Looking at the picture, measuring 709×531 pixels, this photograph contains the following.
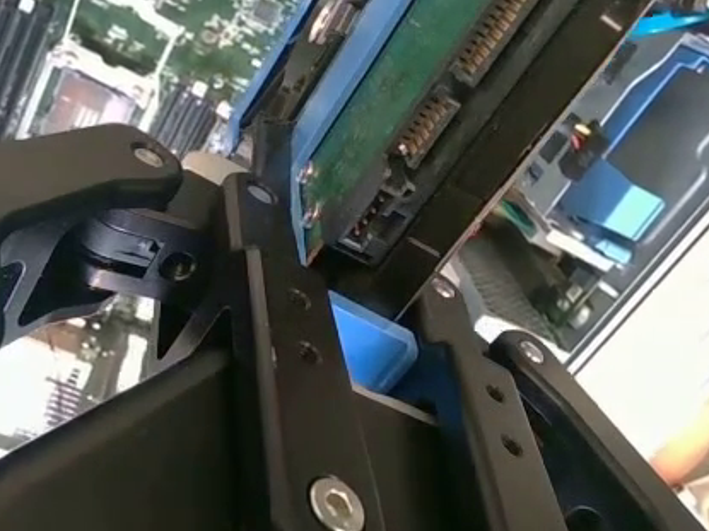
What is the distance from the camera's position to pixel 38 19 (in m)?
0.405

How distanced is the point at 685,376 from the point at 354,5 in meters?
0.638

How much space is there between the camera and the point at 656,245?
38.3cm

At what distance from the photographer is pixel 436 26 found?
0.379ft

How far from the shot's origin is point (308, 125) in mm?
143

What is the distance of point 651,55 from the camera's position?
1.086 ft

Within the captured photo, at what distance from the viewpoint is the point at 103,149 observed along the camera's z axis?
0.101 meters

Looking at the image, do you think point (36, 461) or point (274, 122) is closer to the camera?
point (36, 461)

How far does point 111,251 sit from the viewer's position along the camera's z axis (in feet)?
0.341

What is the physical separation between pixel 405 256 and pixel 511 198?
33.9cm

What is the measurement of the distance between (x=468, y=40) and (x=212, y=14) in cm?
35.6

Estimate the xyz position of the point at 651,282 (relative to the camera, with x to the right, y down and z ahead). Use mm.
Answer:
(160, 8, 382)

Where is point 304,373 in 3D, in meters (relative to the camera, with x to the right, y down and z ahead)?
(-0.006, 0.013, 0.084)

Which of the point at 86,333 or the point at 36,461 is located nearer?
the point at 36,461

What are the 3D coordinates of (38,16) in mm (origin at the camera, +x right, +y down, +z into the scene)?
(-202, -159, 405)

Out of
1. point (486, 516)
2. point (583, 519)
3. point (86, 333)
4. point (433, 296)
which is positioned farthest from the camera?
point (86, 333)

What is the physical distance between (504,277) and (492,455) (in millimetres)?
366

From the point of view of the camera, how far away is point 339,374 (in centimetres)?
8.7

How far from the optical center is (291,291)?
0.097 metres

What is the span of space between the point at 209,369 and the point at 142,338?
18.36 inches

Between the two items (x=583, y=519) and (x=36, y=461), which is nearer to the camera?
(x=36, y=461)

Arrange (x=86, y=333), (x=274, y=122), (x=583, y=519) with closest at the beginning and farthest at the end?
(x=583, y=519) < (x=274, y=122) < (x=86, y=333)

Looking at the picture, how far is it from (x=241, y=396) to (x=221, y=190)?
4.7 cm
